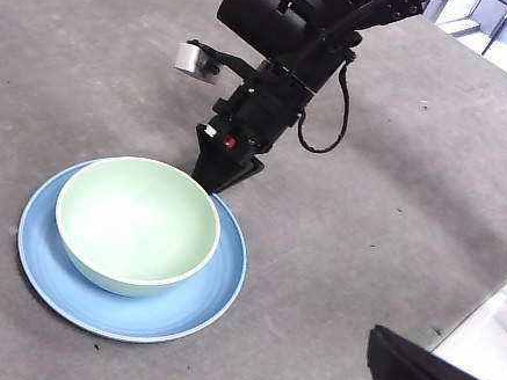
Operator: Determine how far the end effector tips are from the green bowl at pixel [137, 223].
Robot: That's about 37.5 centimetres.
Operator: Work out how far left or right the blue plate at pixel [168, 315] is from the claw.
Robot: Approximately 0.7 centimetres to the left.
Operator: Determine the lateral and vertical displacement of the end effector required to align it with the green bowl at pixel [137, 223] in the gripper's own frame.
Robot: Go 3.7 centimetres to the left and 10.8 centimetres down.
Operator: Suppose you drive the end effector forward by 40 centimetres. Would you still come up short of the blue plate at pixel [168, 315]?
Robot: nope
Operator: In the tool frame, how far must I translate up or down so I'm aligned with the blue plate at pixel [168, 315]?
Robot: You'd move 16.0 centimetres down.
